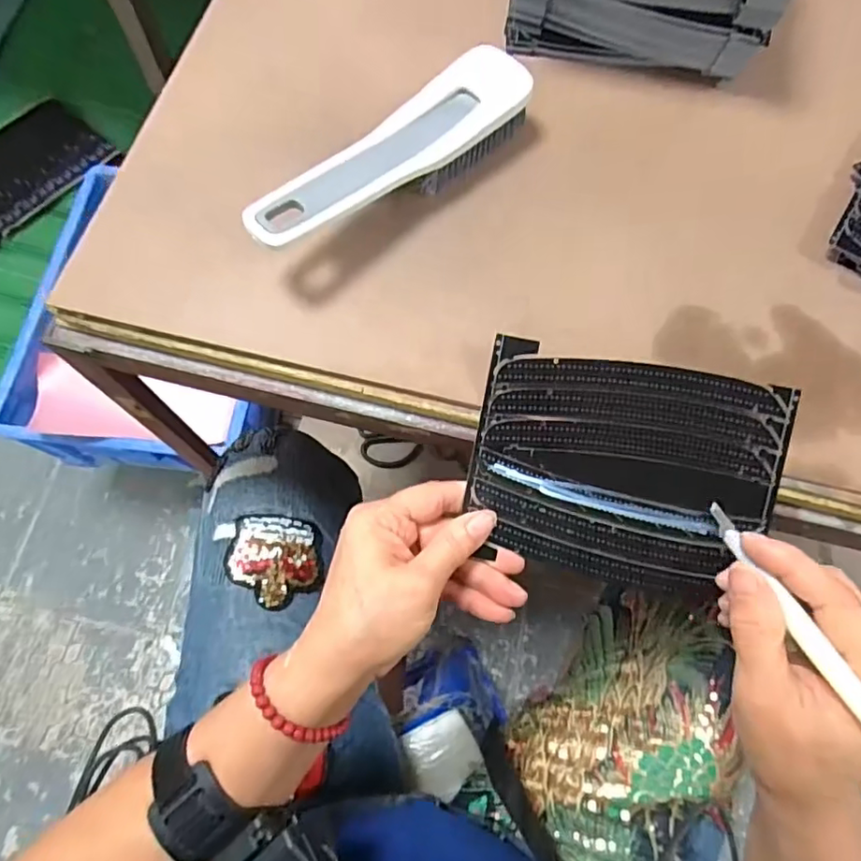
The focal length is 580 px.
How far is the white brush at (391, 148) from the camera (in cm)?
33.4
